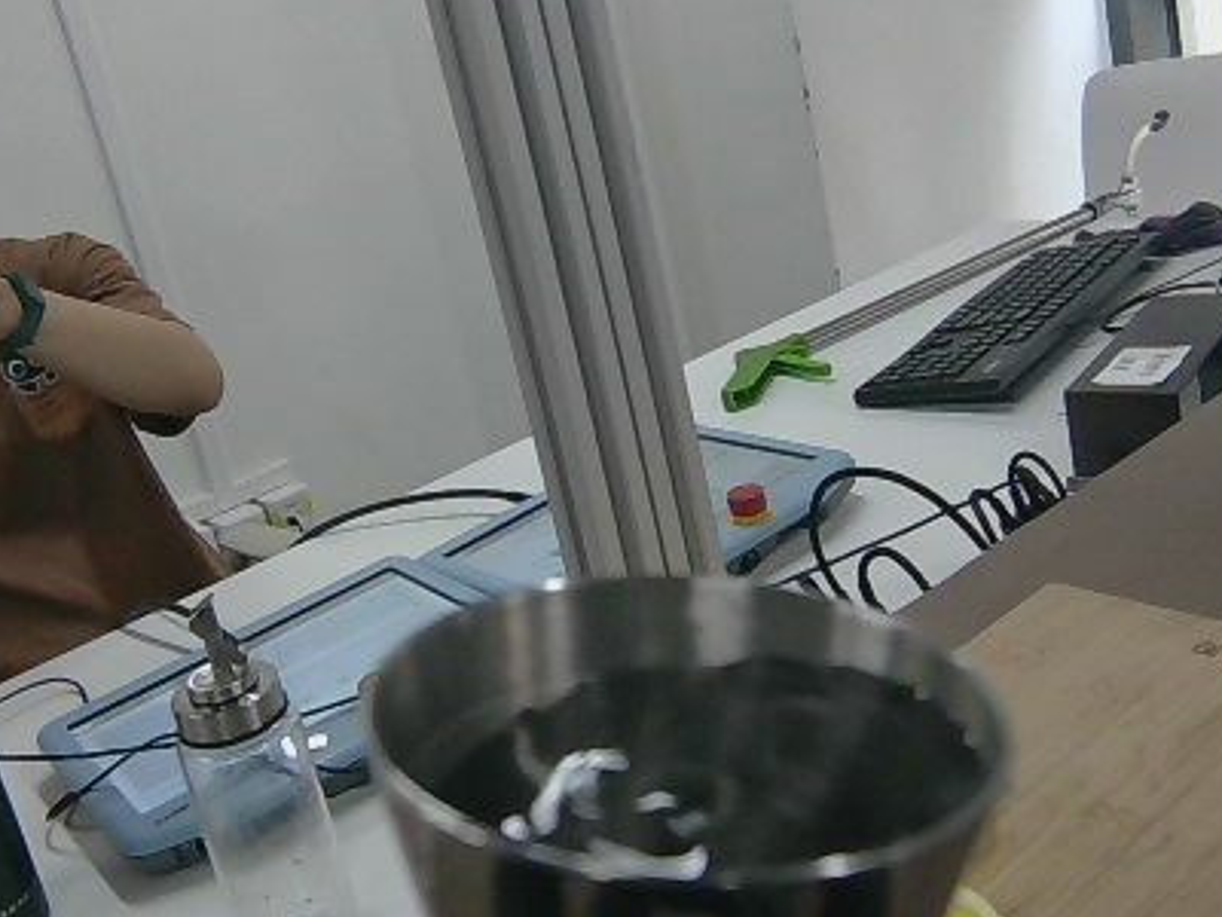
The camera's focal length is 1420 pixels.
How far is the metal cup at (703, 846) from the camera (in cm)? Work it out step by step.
Real size ≈ 7.2 cm
Edges: (404, 846), (966, 846)
Size in pixels = 966 - 404 = 562 px
Depth = focal length × real size / size in pixels = 1420 × 7.2 / 562 = 18.2 cm
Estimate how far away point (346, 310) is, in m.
2.722
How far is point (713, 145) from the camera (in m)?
2.638
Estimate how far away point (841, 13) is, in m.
2.494
